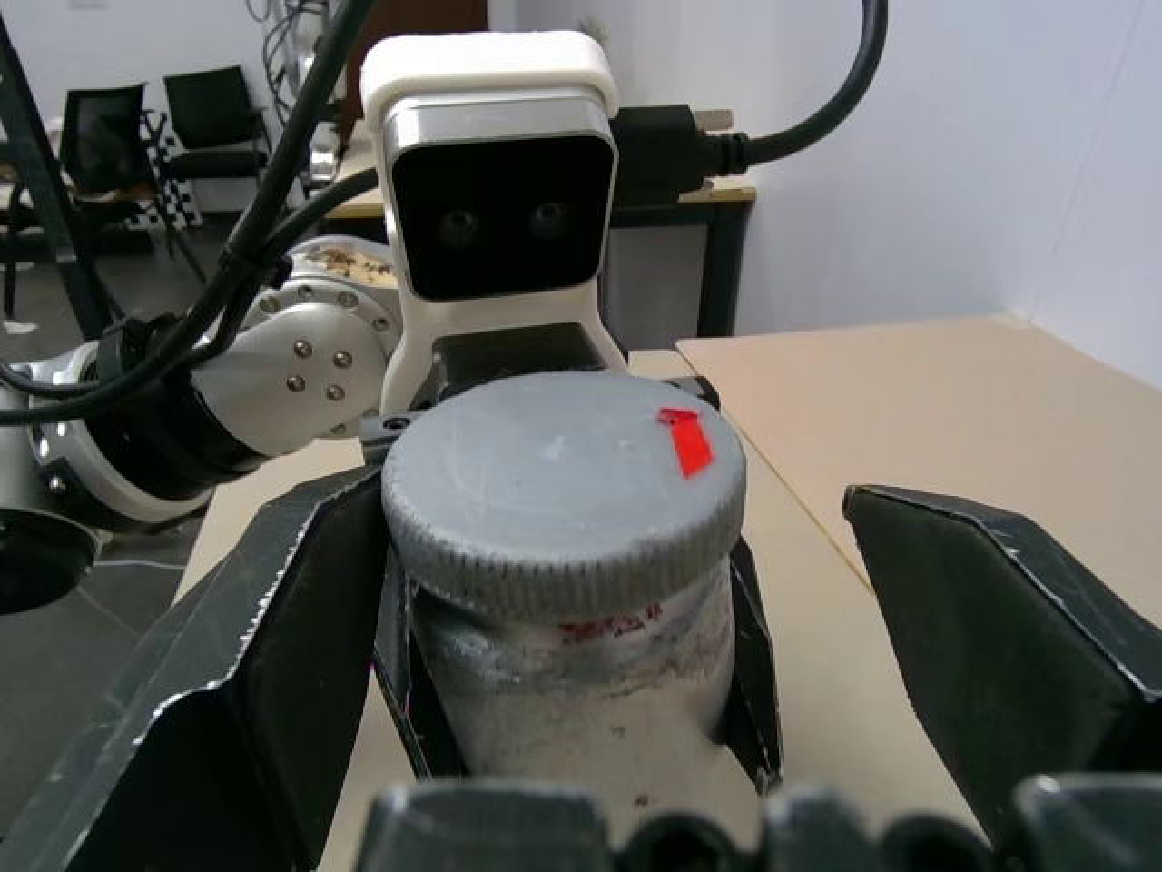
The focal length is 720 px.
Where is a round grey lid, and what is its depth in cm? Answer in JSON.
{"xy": [538, 495], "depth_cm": 8.1}
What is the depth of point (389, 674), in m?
0.098
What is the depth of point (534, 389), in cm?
10.3
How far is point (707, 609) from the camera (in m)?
0.086
